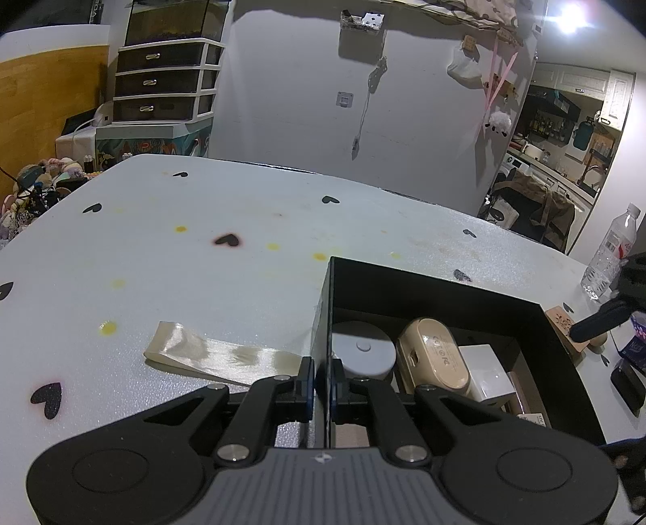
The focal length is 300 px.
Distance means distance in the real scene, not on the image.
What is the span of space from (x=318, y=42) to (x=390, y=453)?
1.140 m

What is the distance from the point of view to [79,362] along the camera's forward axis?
0.162 meters

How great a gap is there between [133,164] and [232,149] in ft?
2.145

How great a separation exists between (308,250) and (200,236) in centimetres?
12.3

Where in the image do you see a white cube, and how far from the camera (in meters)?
(487, 374), 0.201 meters

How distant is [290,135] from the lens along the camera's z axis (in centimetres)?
99.2

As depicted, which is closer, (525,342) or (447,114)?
(525,342)

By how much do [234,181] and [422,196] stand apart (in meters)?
0.873

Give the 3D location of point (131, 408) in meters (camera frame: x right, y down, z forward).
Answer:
(-0.121, 0.072, 0.154)

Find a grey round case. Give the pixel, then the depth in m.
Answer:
(363, 347), 0.213 m

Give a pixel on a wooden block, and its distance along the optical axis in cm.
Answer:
(565, 329), 29.3 cm

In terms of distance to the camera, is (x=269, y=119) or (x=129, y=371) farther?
(x=269, y=119)

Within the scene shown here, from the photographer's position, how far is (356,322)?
0.753 feet

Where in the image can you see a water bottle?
[610,253]

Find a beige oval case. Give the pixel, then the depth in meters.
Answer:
(438,353), 0.191 meters

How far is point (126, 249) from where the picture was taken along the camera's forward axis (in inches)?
10.49

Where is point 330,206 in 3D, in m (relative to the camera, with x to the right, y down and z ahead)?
(0.013, -0.129, 0.432)

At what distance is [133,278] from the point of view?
0.240 m

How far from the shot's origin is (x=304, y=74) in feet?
2.778

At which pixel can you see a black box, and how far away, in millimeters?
(444, 289), 215 millimeters

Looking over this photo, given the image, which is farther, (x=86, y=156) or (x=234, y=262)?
(x=86, y=156)

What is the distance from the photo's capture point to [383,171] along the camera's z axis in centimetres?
105.6

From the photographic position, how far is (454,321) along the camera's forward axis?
23.5 cm
